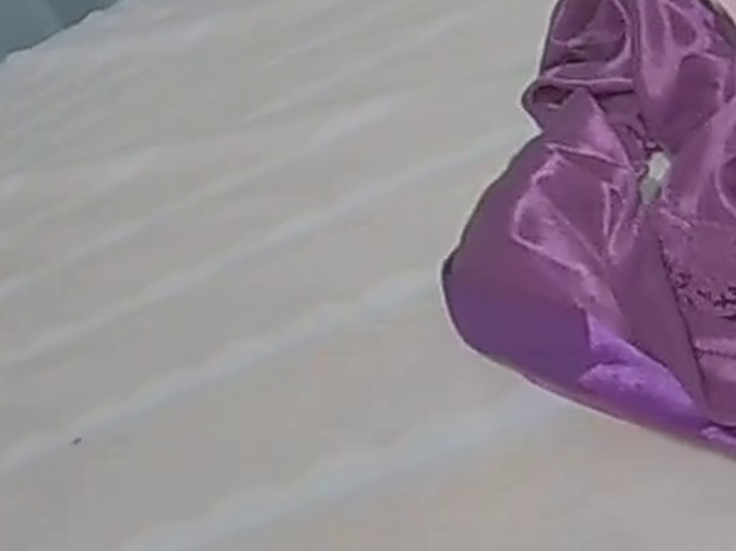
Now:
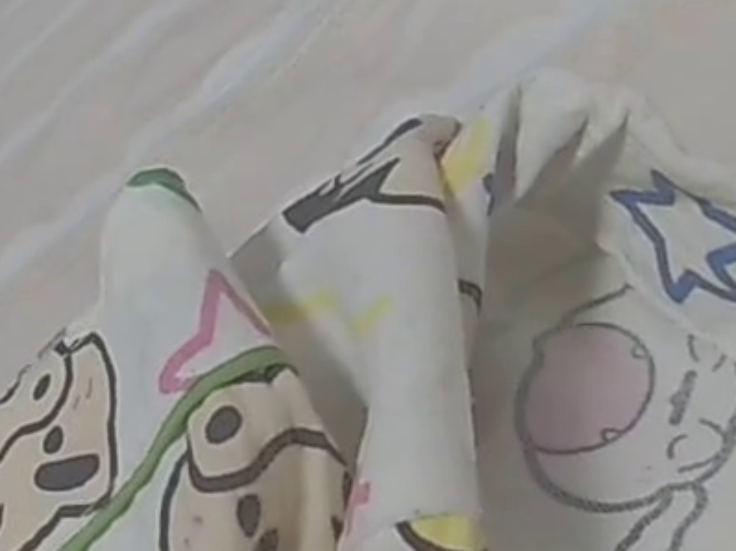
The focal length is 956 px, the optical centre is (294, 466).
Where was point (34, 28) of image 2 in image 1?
[267, 461]
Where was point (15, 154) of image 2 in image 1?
out of view
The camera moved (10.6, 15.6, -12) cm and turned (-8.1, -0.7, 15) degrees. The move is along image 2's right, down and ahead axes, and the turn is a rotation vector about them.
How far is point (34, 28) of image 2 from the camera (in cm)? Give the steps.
In image 1: (267, 461)
Lens distortion: too large to triangulate
Estimated depth ≈ 39.5 cm
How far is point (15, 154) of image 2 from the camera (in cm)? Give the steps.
In image 1: out of view, so can't triangulate
Estimated depth ≈ 32.9 cm
